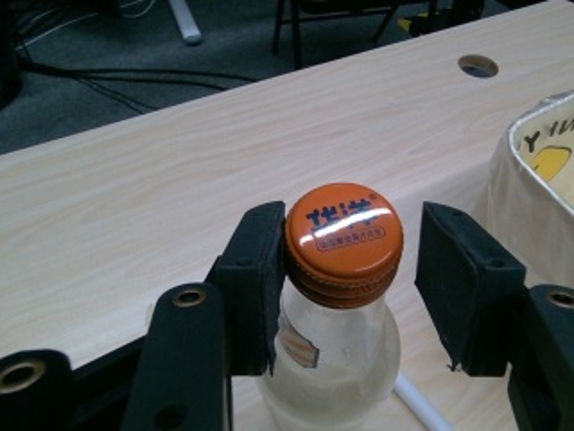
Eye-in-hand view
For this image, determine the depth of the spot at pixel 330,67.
46.6 cm
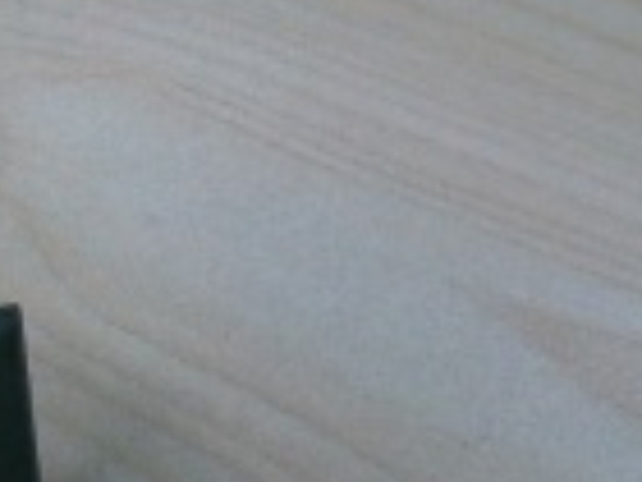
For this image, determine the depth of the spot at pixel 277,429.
10.9 cm
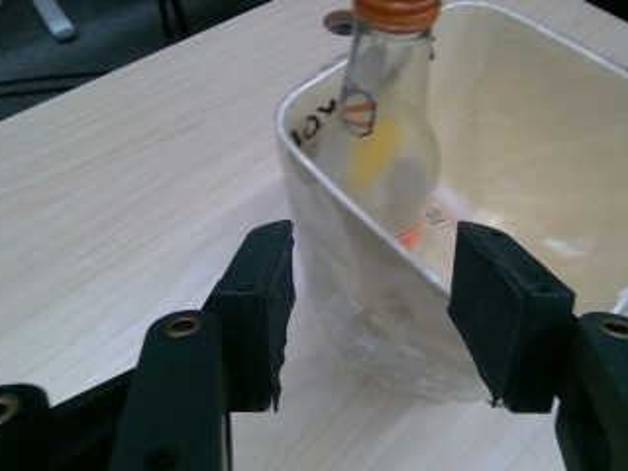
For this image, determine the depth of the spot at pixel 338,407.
26.2 cm
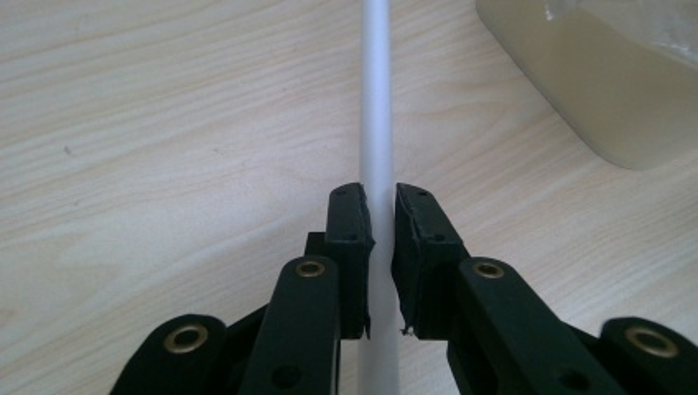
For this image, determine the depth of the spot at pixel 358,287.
8.1 cm
